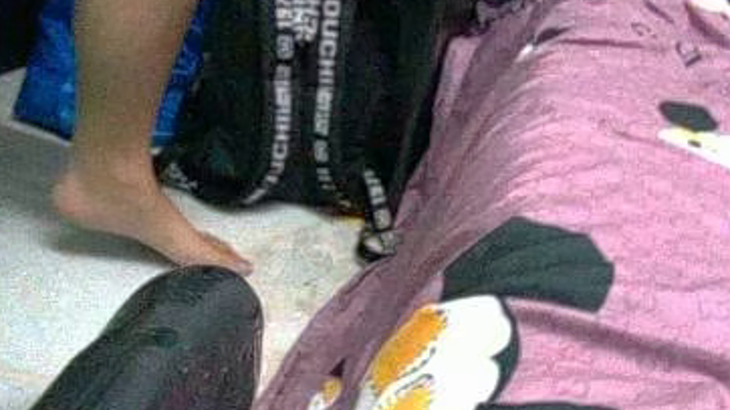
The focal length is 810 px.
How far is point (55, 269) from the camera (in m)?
0.960
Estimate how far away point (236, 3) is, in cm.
106.9
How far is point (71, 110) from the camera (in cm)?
118.9
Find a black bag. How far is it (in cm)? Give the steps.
Position in the image: (289, 120)
Opposite edges: (208, 55), (397, 120)
Size in pixels = √((397 - 208)² + (120 - 55)²) = 200 px
Physical size ≈ 27.2 cm
Depth = focal length × physical size / size in pixels = 810 × 27.2 / 200 = 110.2 cm
